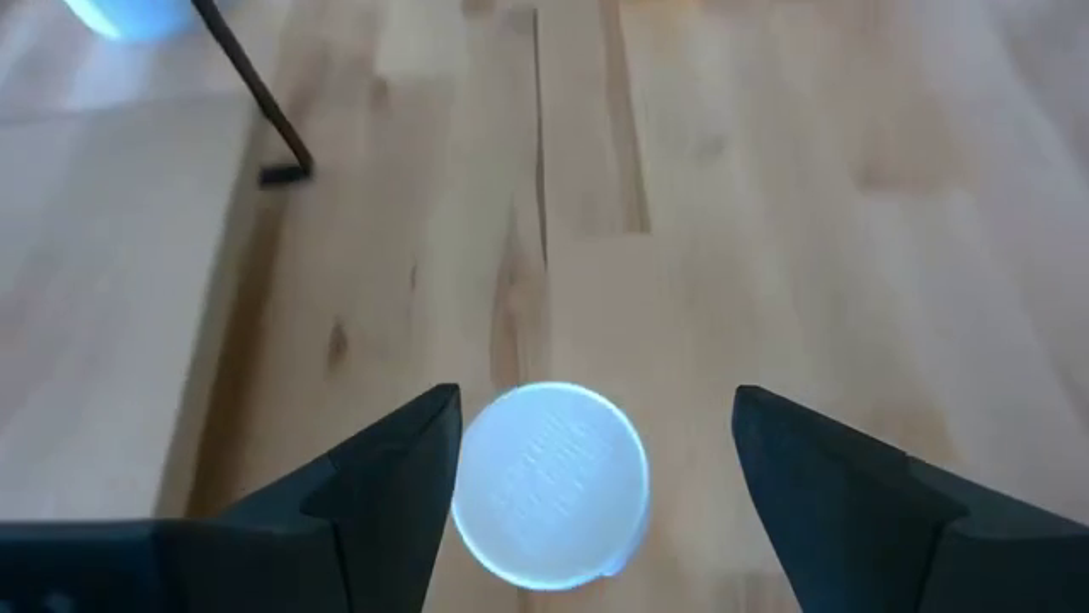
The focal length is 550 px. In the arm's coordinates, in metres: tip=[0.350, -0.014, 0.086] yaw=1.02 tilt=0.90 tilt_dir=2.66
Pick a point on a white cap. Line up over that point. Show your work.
White cap: pixel (553, 470)
Where the gripper would land: (601, 453)
Gap right in the picture ≈ -0.012 m
Gap up in the picture ≈ -0.003 m
Picture right, in the arm's axes = (cos(yaw), sin(yaw)) = (cos(1.02), sin(1.02)) = (0.523, 0.852)
Picture up, in the arm's axes = (-sin(yaw), cos(yaw)) = (-0.852, 0.523)
Move = gap right · picture right + gap up · picture up = -0.012 · (0.523, 0.852) + (-0.003) · (-0.852, 0.523) = (-0.004, -0.012) m
New position = tip + move = (0.350, -0.014) + (-0.004, -0.012) = (0.346, -0.026) m
Length of the move = √((-0.004)² + (-0.012)²) = 0.013 m
Lined up before moving (within 0.02 m)? 0.013 < 0.02, so yes
